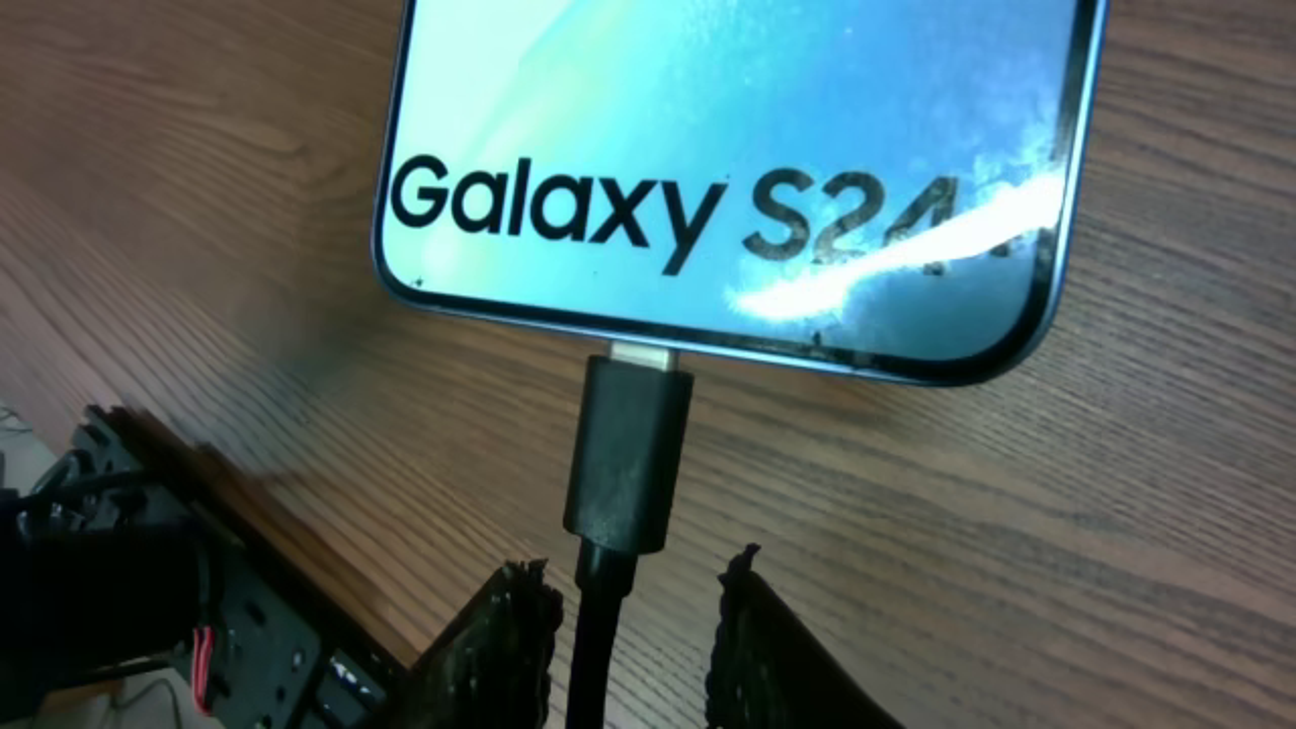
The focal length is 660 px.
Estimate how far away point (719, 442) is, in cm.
26.7
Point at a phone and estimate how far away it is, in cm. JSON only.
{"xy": [754, 179], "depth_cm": 6.6}
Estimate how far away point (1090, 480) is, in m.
0.216
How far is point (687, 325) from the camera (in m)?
0.068
